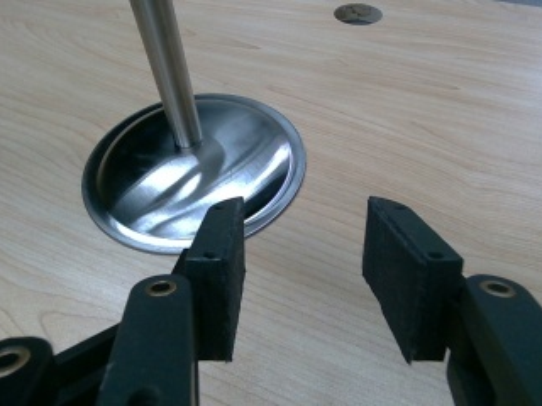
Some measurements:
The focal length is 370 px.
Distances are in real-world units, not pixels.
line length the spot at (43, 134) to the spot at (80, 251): 0.121 m
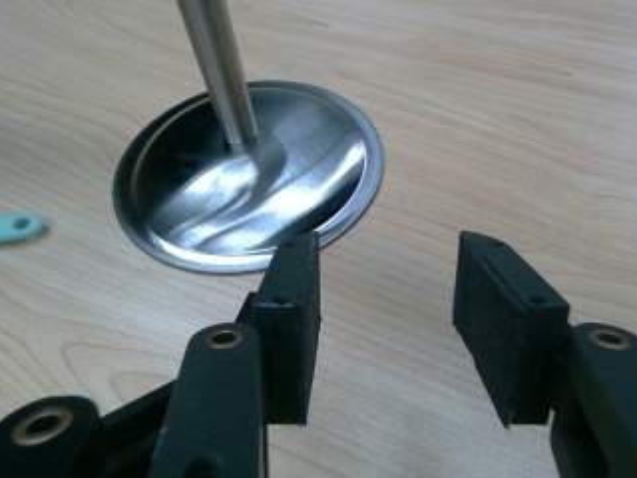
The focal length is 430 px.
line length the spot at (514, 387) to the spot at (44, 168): 0.274 m
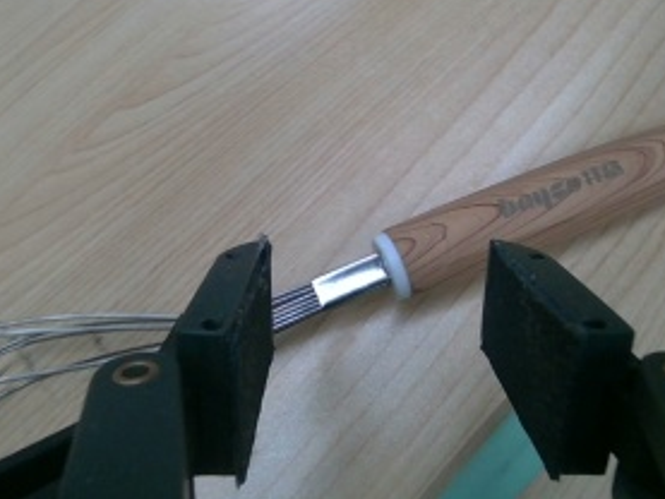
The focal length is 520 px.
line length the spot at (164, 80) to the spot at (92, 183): 0.049 m
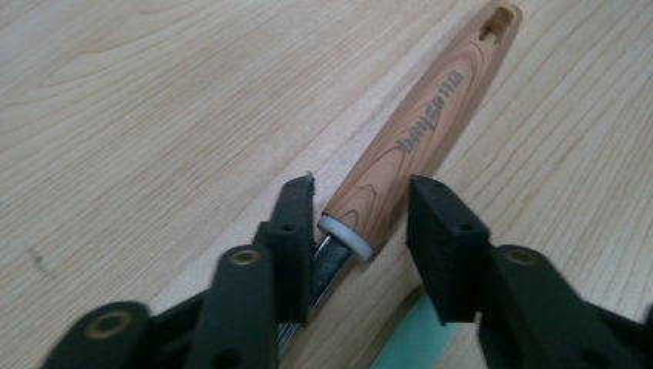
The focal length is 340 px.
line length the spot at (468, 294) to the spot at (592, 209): 0.085 m
